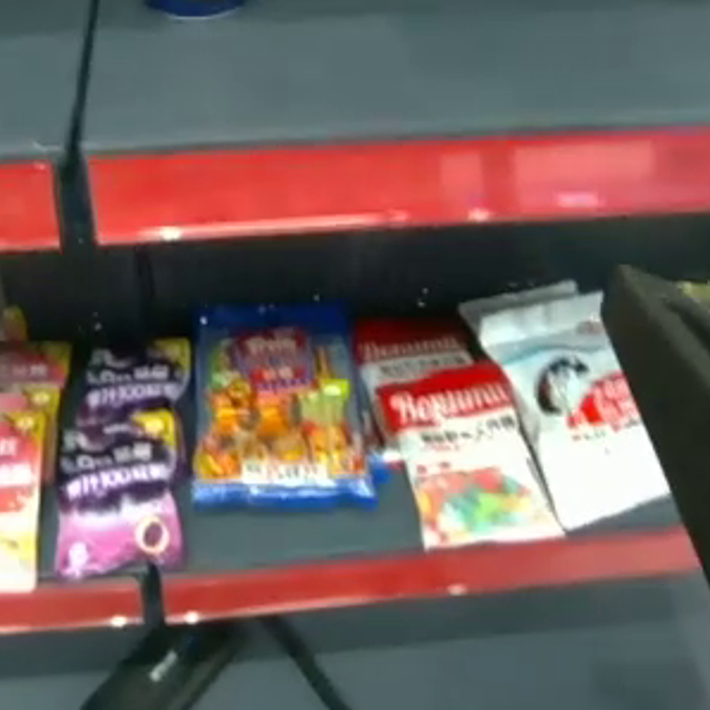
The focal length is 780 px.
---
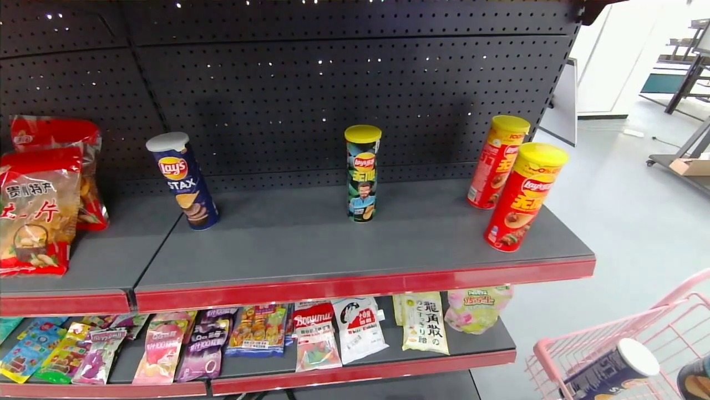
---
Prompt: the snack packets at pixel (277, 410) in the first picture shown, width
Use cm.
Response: It's about 15.3 cm across.

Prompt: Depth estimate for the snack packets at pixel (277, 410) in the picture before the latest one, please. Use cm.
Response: That's 71.6 cm.

